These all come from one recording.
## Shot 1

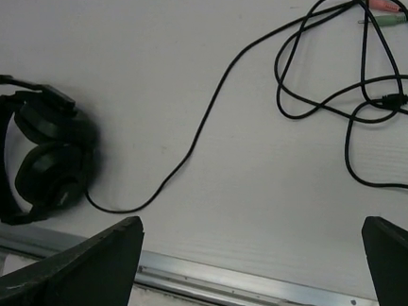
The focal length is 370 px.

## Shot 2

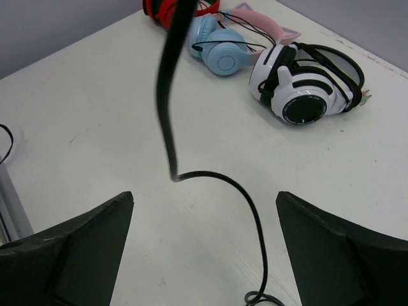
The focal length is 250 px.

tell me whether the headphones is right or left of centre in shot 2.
right
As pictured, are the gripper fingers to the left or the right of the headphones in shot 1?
right
